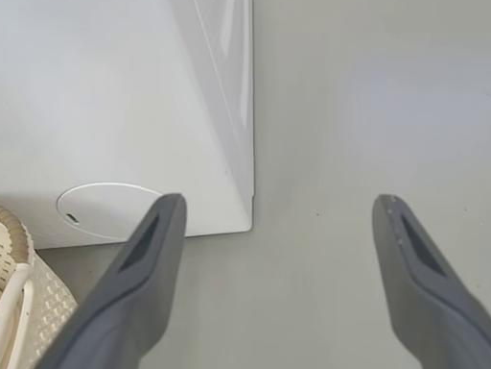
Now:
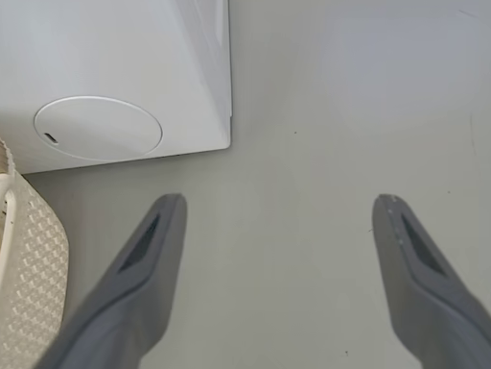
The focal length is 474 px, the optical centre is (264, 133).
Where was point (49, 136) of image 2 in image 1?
[70, 217]
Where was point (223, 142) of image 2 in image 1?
[245, 224]
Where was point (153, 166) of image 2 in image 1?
hidden
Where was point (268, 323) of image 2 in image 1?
out of view
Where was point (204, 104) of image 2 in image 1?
[226, 190]
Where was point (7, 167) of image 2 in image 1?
[27, 256]
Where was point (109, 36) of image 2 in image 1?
[136, 129]
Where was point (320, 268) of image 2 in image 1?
[341, 367]
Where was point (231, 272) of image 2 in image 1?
[248, 366]
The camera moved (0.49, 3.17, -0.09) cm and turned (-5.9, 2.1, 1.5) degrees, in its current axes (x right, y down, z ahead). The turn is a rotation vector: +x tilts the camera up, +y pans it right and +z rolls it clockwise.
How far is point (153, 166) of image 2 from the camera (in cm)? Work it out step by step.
In image 1: hidden, so can't triangulate
Depth: about 47.0 cm
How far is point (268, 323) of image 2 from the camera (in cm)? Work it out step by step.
In image 1: out of view, so can't triangulate
Depth: about 37.7 cm
